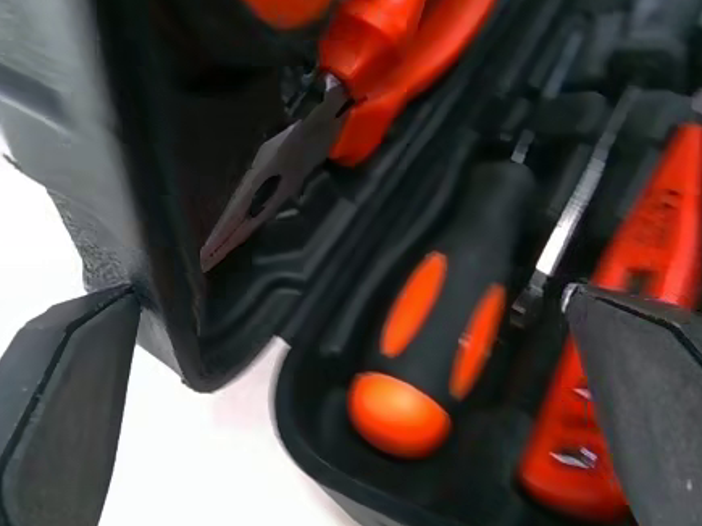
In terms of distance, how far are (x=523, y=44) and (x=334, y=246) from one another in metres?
0.102

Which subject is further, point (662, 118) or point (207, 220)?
point (662, 118)

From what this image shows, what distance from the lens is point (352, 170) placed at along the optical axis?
0.165m

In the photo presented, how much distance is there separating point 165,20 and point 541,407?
10.5cm

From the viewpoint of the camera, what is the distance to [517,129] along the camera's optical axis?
190 mm

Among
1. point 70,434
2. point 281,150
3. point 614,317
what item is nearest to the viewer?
point 70,434

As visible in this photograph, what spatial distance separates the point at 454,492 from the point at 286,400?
40 millimetres

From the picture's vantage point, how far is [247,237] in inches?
5.41

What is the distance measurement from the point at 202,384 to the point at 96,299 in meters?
0.045

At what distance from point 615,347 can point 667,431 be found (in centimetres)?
1.6

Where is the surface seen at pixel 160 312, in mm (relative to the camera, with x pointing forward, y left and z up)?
(100, 30, -8)

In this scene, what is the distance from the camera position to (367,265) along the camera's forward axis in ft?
0.528

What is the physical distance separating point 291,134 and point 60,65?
5.9 cm

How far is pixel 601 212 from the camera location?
165mm

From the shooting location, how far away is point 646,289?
13.9 centimetres

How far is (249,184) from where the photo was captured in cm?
12.1

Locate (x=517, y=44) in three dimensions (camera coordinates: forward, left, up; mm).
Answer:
(207, -53, 70)

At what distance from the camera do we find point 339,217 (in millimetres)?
160

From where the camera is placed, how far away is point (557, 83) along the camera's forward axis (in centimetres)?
20.1

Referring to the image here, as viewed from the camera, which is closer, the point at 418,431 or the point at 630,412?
the point at 630,412

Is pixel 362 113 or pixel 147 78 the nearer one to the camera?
pixel 147 78

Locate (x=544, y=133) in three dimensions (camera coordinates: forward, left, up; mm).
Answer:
(186, -55, 37)

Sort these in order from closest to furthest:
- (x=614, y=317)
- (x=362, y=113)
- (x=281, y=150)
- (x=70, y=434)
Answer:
(x=70, y=434) < (x=614, y=317) < (x=281, y=150) < (x=362, y=113)
